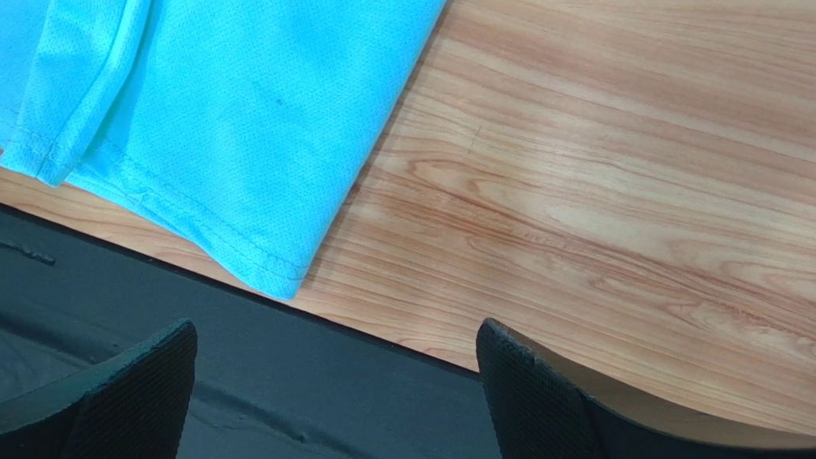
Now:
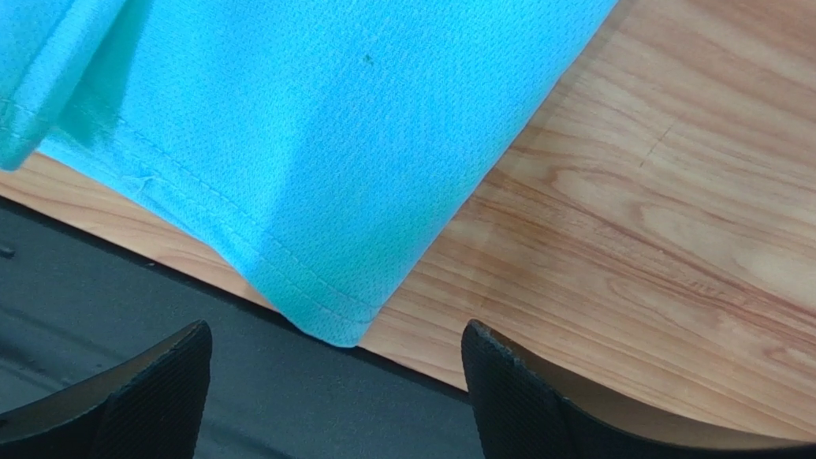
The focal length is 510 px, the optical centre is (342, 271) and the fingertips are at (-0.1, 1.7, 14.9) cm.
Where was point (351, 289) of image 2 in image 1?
[283, 255]
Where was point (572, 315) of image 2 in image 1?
[448, 268]
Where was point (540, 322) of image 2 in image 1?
[426, 276]
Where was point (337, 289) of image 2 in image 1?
[274, 256]
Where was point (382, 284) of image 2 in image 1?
[304, 250]
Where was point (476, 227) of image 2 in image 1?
[368, 208]
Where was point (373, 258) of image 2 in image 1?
[295, 232]
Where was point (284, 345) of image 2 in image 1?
[247, 312]
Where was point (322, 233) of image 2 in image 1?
[261, 219]
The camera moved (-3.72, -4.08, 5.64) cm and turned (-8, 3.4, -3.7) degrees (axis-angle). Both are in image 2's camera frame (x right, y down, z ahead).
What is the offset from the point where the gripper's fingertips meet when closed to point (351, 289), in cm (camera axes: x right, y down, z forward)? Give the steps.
Match in image 1: (283, 255)
Lens distortion: small
Corrected for the turn = (283, 255) rotated by (8, -3.4, 3.7) degrees = (254, 178)
Shift in y = 178 − 289 = -111 px
Pixels from centre = 178 − 271 = -93 px
Depth = (focal length × move down − pixels from centre × move ahead) ÷ shift = (510 × (-4.08) − (-93) × 5.64) ÷ (-111) = (-2080.8 − (-524.52)) ÷ (-111) = -1556.28 ÷ (-111) = 14.0 cm
Right of the camera = (x − centre x) × depth ÷ focal length = (351 − 342) × 14.0 ÷ 510 = 0.2 cm
Down from the camera = (y − centre y) × depth ÷ focal length = (289 − 271) × 14.0 ÷ 510 = 0.5 cm
Offset = (right, down, depth) − fingertips = (0.2, 0.5, 14.0) − (-0.1, 1.7, 14.9) = (0.3, -1.2, -0.9) cm
Would closing now pinch that exact spot? maybe
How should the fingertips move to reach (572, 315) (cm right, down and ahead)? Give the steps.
Match in image 1: (448, 268)
Lens distortion: small
Corrected for the turn = (448, 268) rotated by (8, -3.4, 3.7) degrees = (420, 203)
Shift in x = 420 − 572 = -152 px
Pixels from centre = 420 − 342 = 78 px
Depth = (focal length × move right − pixels from centre × move ahead) ÷ shift = (510 × (-3.72) − 78 × 5.64) ÷ (-152) = (-1897.2 − 439.92) ÷ (-152) = -2337.12 ÷ (-152) = 15.4 cm
Right of the camera = (x − centre x) × depth ÷ focal length = (572 − 342) × 15.4 ÷ 510 = 6.9 cm
Down from the camera = (y − centre y) × depth ÷ focal length = (315 − 271) × 15.4 ÷ 510 = 1.3 cm
Offset = (right, down, depth) − fingertips = (6.9, 1.3, 15.4) − (-0.1, 1.7, 14.9) = (7.0, -0.4, 0.5) cm
Would closing now pinch that exact spot? no
